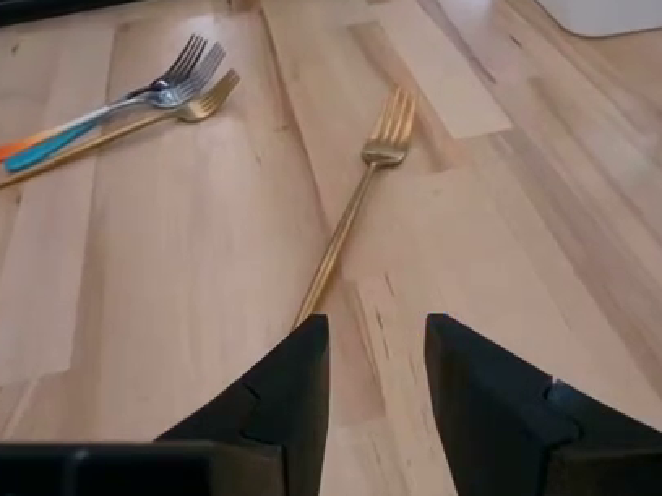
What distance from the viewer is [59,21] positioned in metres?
0.503

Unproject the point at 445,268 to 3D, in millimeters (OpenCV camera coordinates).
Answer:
(58, 10, 269)

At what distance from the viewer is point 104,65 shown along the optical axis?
43.8cm

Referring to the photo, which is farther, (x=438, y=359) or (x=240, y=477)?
(x=438, y=359)

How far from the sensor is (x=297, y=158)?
0.337 m

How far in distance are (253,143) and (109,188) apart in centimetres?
9.6

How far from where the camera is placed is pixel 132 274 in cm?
28.4

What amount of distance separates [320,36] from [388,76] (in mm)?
87

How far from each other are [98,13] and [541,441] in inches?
22.38

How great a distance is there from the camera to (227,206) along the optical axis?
313 millimetres

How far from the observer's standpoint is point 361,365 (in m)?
0.237

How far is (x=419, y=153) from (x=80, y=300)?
21.3 cm

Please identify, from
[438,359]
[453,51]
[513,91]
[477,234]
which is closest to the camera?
[438,359]

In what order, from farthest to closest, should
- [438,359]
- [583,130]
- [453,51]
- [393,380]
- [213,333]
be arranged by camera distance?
[453,51] > [583,130] > [213,333] > [393,380] > [438,359]

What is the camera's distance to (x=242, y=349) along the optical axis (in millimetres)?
248

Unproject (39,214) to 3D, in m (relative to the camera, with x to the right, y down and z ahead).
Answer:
(-0.180, -0.021, 0.323)

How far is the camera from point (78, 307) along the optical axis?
0.273m

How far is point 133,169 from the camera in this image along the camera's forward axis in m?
0.344

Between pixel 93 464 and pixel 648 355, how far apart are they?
0.250 metres

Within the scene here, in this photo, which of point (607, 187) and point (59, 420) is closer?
point (59, 420)

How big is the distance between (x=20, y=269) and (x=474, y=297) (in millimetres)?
247

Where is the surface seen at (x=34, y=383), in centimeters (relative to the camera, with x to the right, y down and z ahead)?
(-13.9, 6.3, 24.6)

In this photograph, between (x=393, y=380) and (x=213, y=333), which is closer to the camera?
(x=393, y=380)
